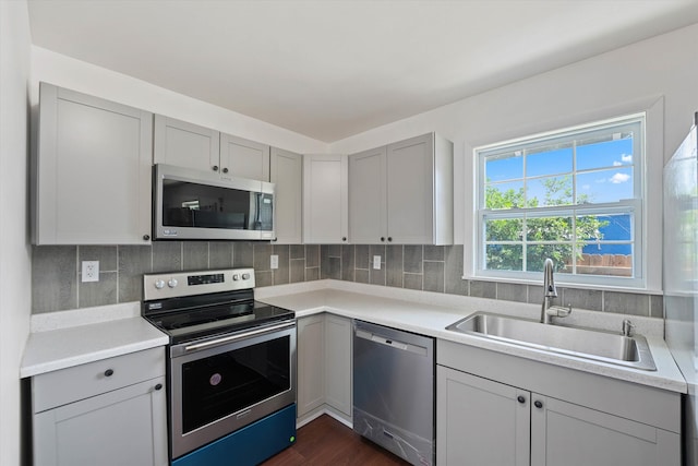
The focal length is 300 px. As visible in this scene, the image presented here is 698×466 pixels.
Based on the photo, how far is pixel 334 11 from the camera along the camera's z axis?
1.39 m

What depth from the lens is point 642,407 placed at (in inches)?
45.8

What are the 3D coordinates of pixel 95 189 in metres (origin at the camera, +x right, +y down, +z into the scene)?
(-1.33, -0.23, 1.58)

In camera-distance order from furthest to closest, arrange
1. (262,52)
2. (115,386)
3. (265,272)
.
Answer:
(265,272), (262,52), (115,386)

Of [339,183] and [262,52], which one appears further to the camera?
[339,183]

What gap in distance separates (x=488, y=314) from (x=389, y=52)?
1.74 m

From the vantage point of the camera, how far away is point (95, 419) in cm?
134

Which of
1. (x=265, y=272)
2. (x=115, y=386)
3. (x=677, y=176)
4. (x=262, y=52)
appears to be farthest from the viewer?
(x=265, y=272)

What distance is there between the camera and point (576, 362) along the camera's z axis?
1.28 m

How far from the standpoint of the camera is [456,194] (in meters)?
2.29

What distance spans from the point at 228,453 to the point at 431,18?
253 cm

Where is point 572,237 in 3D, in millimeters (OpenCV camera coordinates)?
(1390, 27, 1881)

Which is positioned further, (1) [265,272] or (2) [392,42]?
(1) [265,272]

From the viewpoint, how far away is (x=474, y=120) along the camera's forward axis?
2.20 metres

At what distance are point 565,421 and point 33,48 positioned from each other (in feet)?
10.6

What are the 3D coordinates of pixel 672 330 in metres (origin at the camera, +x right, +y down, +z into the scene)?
(1.40, 0.42, 1.30)

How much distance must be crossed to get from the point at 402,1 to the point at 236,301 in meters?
2.18

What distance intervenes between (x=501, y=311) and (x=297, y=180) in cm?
186

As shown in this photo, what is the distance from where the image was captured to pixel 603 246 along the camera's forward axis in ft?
5.81

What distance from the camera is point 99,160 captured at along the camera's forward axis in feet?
5.24

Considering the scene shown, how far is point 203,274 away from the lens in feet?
7.15

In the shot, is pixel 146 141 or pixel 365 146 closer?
pixel 146 141

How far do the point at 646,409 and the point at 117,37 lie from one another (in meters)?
2.91
